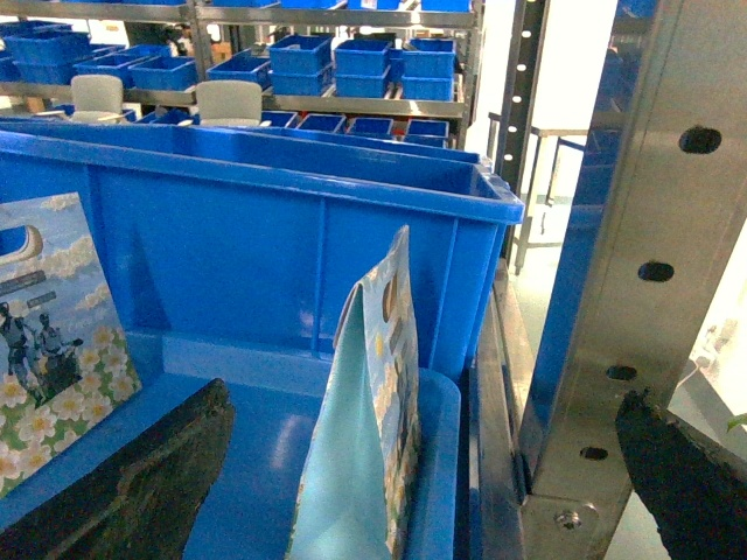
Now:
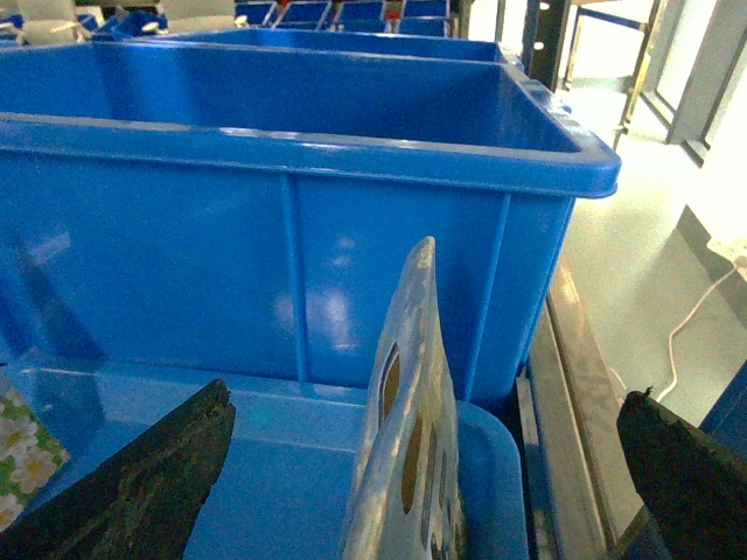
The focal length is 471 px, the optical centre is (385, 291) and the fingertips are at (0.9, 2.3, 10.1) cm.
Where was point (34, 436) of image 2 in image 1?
[125, 364]
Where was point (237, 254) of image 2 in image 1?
[282, 254]
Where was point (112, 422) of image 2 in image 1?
[168, 374]
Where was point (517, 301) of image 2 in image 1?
[465, 293]
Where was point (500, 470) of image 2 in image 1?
[445, 404]
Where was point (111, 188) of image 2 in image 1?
[197, 202]
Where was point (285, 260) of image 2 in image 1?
[314, 260]
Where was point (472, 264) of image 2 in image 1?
[435, 265]
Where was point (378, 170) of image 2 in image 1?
[380, 199]
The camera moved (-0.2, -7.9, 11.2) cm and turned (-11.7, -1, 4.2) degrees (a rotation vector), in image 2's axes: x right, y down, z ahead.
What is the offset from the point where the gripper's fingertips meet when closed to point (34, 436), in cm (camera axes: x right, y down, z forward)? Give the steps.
In image 1: (125, 364)
Lens distortion: small
With the camera's turn undone = (125, 364) rotated by (11.7, 1, -4.2) degrees = (142, 285)
Shift in y = 285 - 436 = -151 px
Pixels from centre = 285 - 291 = -6 px
Depth = (focal length * move down - pixels from centre * move ahead) / shift = (471 * (-7.9) - (-6) * 11.2) / (-151) = (-3720.9 - (-67.2)) / (-151) = -3653.7 / (-151) = 24.2 cm
Right of the camera ≈ -18.3 cm
Down from the camera ≈ 7.5 cm
Offset = (right, down, depth) - fingertips = (-18.3, 7.5, 24.2) - (0.9, 2.3, 10.1) = (-19.2, 5.2, 14.1) cm
Would closing now pinch that exact spot? no
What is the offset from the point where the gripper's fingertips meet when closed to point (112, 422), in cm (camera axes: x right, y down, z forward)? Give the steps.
In image 1: (168, 374)
Lens distortion: small
With the camera's turn undone = (168, 374) rotated by (11.7, 1, -4.2) degrees = (185, 292)
Shift in y = 292 - 422 = -130 px
Pixels from centre = 292 - 291 = 1 px
Depth = (focal length * move down - pixels from centre * move ahead) / shift = (471 * (-7.9) - 1 * 11.2) / (-130) = (-3720.9 - 11.2) / (-130) = -3732.1 / (-130) = 28.7 cm
Right of the camera ≈ -16.8 cm
Down from the camera ≈ 8.1 cm
Offset = (right, down, depth) - fingertips = (-16.8, 8.1, 28.7) - (0.9, 2.3, 10.1) = (-17.7, 5.8, 18.6) cm
Would closing now pinch that exact spot? no
